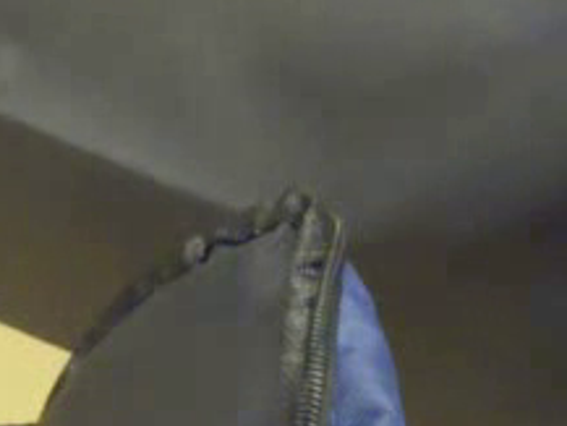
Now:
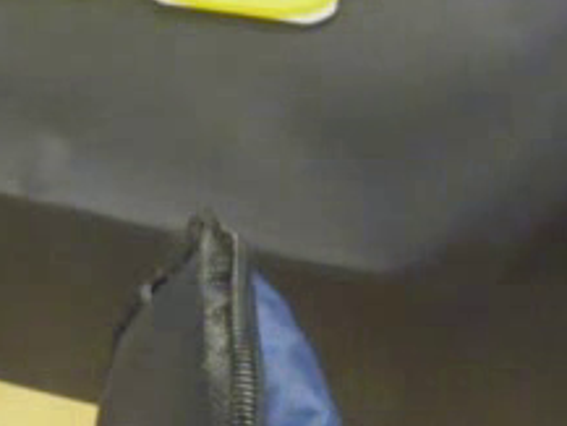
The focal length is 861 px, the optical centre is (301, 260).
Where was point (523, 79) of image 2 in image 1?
[503, 67]
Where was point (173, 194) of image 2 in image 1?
[124, 124]
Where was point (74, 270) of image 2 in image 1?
[4, 189]
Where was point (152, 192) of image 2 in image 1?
[97, 121]
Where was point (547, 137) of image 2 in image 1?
[514, 131]
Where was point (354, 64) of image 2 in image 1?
[332, 21]
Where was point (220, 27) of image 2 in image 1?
out of view
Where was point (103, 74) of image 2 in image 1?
out of view
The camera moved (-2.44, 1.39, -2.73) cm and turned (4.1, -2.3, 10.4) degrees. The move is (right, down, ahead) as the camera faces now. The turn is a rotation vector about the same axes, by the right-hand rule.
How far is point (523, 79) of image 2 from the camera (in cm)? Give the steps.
Match in image 1: (503, 67)
Lens distortion: too large to triangulate
Depth ≈ 55.0 cm
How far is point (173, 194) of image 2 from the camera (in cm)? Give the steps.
Match in image 1: (124, 124)
Lens distortion: too large to triangulate
Depth ≈ 62.0 cm
